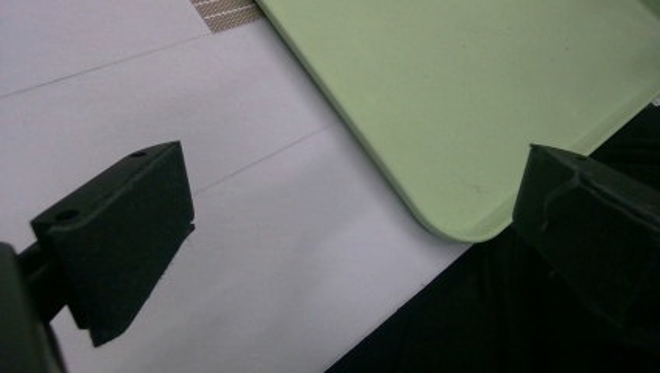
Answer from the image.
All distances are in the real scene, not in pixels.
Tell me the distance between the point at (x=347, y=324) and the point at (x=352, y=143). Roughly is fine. 4 in
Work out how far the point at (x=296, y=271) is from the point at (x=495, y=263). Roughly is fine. 5 in
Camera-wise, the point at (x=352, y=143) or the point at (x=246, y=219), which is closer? the point at (x=246, y=219)
